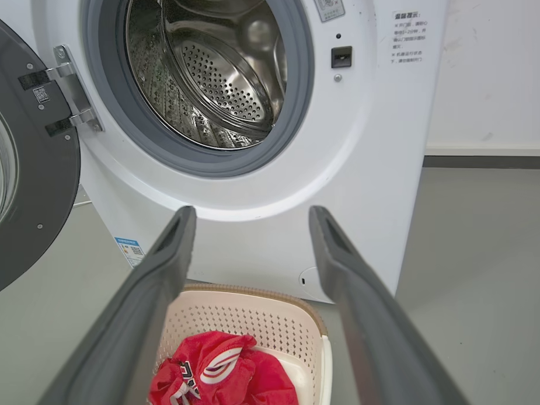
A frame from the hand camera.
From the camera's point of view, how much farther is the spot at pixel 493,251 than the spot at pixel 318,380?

28.2 cm

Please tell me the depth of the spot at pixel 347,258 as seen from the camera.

8.5 cm

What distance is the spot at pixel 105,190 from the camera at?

55.4 cm

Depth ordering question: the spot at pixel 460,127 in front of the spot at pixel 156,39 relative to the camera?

no

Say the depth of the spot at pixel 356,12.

29.9 cm

